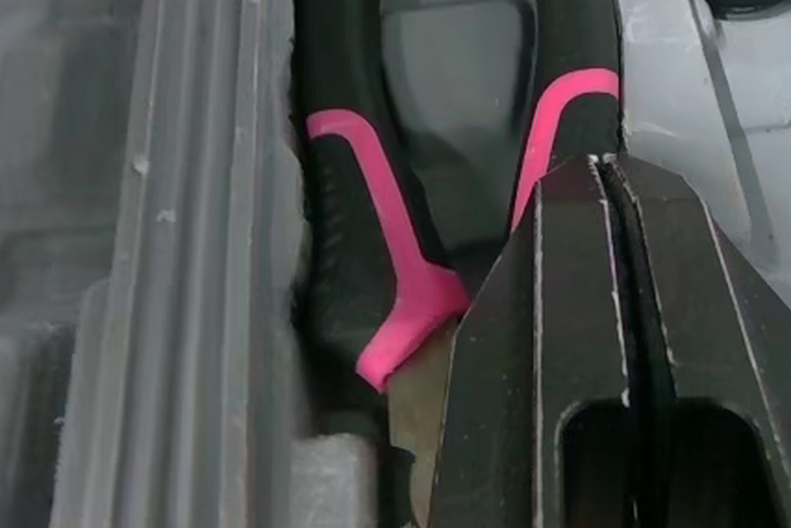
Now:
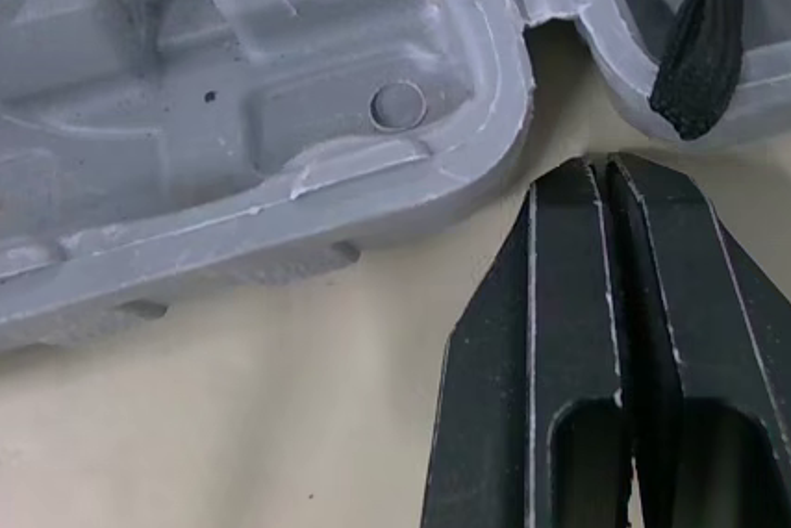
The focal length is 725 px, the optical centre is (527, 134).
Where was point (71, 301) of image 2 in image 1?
out of view
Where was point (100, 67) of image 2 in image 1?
out of view
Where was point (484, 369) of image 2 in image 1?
on the gripper
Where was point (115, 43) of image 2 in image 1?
out of view
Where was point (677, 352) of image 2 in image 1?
on the gripper
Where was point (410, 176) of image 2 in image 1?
out of view
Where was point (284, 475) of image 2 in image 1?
out of view
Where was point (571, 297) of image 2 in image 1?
on the gripper
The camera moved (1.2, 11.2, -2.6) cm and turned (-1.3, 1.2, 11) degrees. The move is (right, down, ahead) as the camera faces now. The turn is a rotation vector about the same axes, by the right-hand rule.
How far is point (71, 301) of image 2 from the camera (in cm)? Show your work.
In image 1: out of view, so can't triangulate
Depth by eye ≈ 8.2 cm
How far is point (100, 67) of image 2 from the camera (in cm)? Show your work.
In image 1: out of view, so can't triangulate
Depth by eye ≈ 10.4 cm
